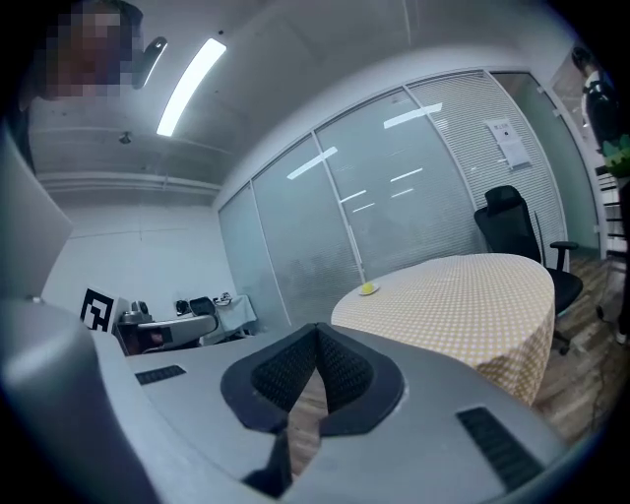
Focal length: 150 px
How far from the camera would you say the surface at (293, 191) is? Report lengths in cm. The surface at (293, 191) sits about 158.2 centimeters away.
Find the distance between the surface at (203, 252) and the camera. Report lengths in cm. Approximately 211.5 centimeters.
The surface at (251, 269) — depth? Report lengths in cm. 206.3 centimeters.
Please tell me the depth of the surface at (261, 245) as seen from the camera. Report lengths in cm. It's roughly 190.2 centimeters from the lens.
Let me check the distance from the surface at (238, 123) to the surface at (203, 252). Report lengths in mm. About 2214 millimeters.
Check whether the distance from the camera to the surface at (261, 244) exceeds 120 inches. nope
